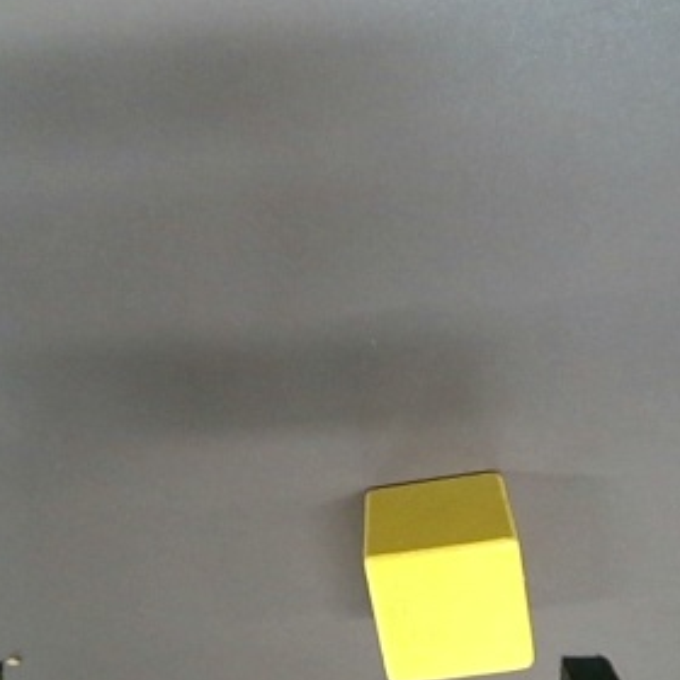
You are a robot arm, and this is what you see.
Question: Say the depth of the yellow block seen at 450,584.
1: 95 mm
2: 168 mm
3: 54 mm
4: 296 mm
Answer: 4: 296 mm

Question: Jaw opening for the yellow block seen at 450,584?
1: 106 mm
2: 228 mm
3: 50 mm
Answer: 3: 50 mm

